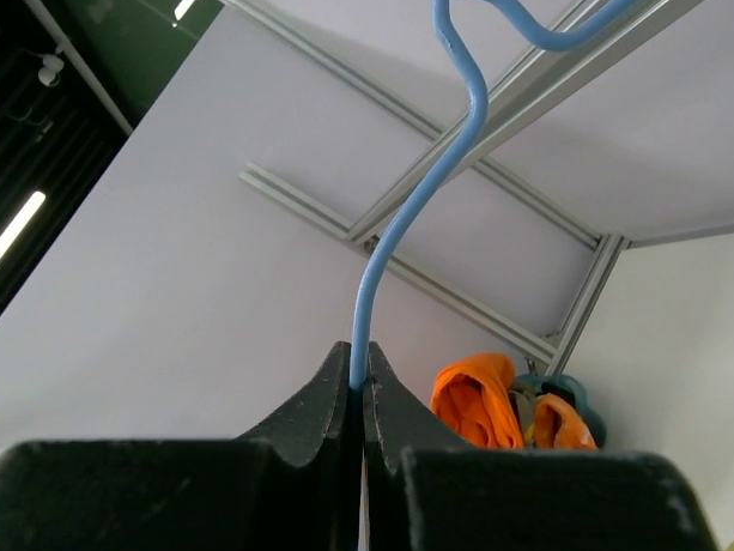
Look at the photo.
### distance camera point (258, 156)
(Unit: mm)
roughly 875 mm

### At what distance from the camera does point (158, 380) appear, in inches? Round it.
roughly 32 in

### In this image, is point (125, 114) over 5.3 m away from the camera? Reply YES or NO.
NO

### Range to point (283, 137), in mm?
roughly 887 mm

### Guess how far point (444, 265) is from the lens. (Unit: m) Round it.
roughly 0.94 m

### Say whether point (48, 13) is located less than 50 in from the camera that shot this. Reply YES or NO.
NO

